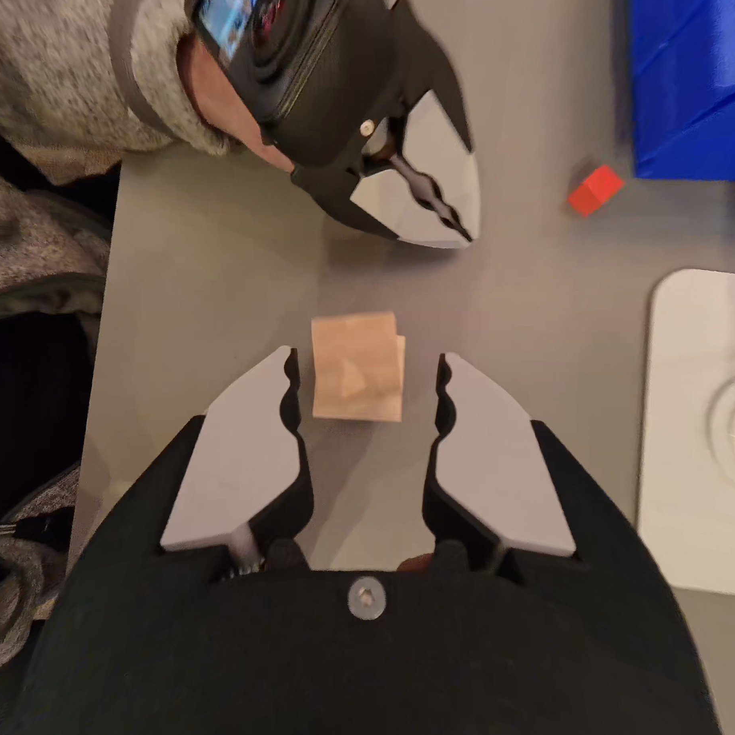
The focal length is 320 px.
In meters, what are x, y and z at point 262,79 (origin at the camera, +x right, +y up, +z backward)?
(-0.036, 0.099, -0.112)

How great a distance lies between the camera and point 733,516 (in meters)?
0.225

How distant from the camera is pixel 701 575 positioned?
222 mm

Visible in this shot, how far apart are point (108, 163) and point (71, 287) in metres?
1.051

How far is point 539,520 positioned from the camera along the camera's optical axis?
2.57 inches

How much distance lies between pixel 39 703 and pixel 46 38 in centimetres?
30.4

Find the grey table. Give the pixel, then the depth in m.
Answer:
[215,278], 0.243 m

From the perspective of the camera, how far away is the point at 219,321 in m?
0.240

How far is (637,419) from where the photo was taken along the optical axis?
0.770 feet

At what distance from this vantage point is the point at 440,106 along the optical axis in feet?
0.542

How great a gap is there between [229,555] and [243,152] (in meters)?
0.285

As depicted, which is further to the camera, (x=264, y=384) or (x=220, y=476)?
(x=264, y=384)

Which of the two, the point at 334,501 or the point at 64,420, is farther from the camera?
the point at 64,420

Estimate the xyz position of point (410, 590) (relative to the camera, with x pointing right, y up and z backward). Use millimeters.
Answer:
(7, -35, -51)

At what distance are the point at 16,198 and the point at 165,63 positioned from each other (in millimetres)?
203

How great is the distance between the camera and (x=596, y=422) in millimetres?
235

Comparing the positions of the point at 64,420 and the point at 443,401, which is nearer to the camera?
the point at 443,401

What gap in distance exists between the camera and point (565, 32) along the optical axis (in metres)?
0.258
